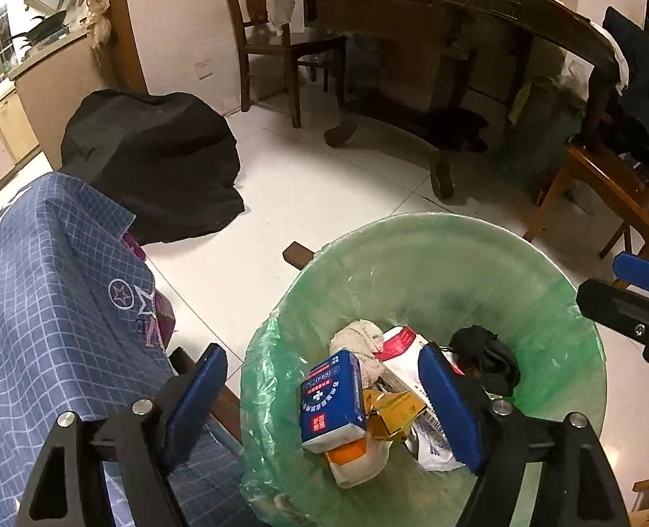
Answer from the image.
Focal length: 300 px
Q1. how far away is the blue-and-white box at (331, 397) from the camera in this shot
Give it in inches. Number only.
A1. 7.7

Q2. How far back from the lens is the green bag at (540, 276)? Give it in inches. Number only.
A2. 7.7

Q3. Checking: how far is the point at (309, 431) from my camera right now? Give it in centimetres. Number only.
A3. 17.9

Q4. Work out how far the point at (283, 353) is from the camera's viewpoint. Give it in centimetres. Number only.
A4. 15.5

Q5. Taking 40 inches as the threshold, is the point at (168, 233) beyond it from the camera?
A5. no

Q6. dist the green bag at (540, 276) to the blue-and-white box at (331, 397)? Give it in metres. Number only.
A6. 0.191

